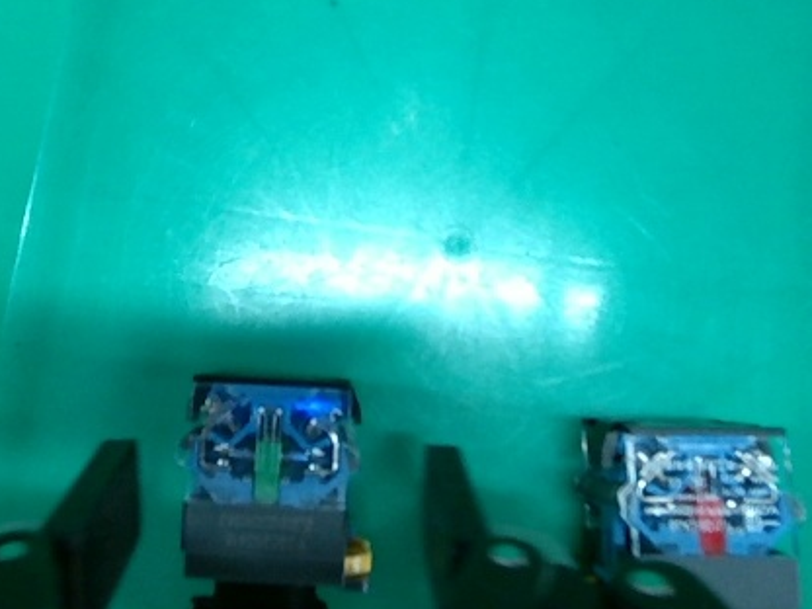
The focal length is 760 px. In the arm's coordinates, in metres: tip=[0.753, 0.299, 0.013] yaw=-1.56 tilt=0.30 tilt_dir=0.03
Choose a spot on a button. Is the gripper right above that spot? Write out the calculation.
Button: at (268, 488)
Going straight down, the gripper lands at: (285, 483)
Error right in the image ≈ -0.002 m
Error up in the image ≈ 0.002 m
Image right, in the arm's axes = (cos(yaw), sin(yaw)) = (cos(-1.56), sin(-1.56)) = (0.011, -1.000)
Image up, in the arm's axes = (-sin(yaw), cos(yaw)) = (1.000, 0.011)
Move = error right × image right + error up × image up = -0.002 × (0.011, -1.000) + 0.002 × (1.000, 0.011) = (0.002, 0.002) m
Goal = tip + move = (0.753, 0.299) + (0.002, 0.002) = (0.755, 0.301) m
Distance to move = √(0.002² + 0.002²) = 0.003 m
Lined up (within 0.02 m)? 0.003 < 0.02, so yes
